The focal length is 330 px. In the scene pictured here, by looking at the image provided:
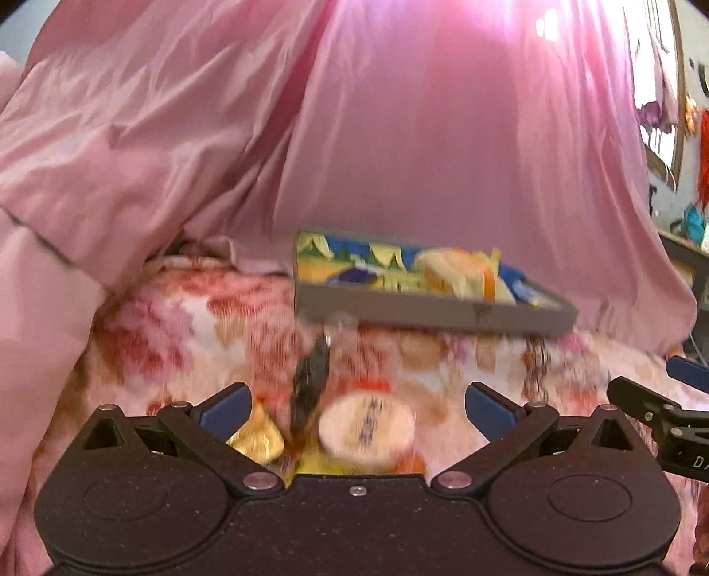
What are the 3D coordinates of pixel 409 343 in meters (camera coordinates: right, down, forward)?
(0.050, 0.036, 0.318)

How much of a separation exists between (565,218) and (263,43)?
2.178 feet

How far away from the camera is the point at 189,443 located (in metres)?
0.070

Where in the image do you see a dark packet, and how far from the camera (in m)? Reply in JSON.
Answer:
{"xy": [310, 386], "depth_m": 0.249}

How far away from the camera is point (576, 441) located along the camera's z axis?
2.57 inches

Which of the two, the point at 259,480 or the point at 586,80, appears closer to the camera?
the point at 259,480

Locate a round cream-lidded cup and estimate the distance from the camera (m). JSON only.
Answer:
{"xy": [366, 428], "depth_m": 0.229}

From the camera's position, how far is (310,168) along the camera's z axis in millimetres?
465

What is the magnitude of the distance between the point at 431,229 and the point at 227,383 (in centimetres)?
45.6

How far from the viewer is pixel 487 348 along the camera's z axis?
33.7cm

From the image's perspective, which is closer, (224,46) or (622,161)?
(224,46)

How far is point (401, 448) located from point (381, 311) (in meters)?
0.123

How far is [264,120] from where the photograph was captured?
0.417 meters

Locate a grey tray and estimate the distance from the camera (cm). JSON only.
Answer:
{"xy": [434, 308], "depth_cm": 30.1}

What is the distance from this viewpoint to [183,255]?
1.108ft

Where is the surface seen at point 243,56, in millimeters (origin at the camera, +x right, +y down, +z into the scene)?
(-189, -414, 410)

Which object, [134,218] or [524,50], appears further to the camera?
[524,50]

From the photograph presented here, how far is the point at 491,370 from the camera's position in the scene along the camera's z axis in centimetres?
33.9

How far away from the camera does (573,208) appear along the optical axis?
555 millimetres

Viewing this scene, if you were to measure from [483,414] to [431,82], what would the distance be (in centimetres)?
55.4
